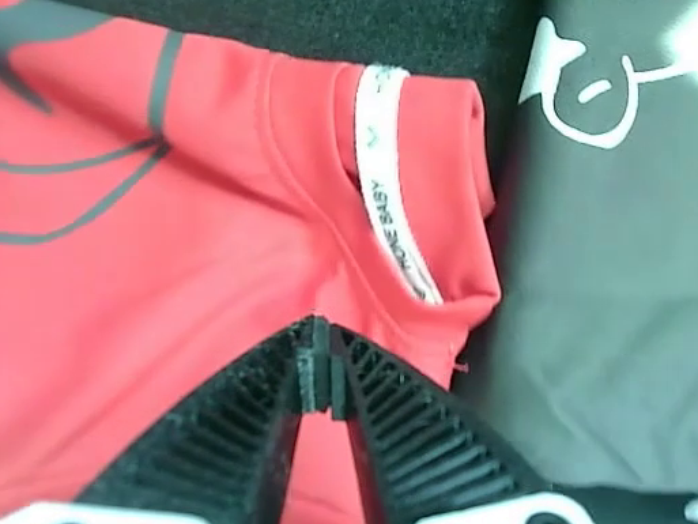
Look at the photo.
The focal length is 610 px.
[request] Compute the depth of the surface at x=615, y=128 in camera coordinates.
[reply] It's roughly 16.2 cm from the lens.
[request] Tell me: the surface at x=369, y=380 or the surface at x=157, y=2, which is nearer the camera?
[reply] the surface at x=369, y=380
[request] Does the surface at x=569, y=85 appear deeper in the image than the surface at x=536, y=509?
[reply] Yes.
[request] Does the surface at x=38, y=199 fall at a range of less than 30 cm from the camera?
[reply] Yes.
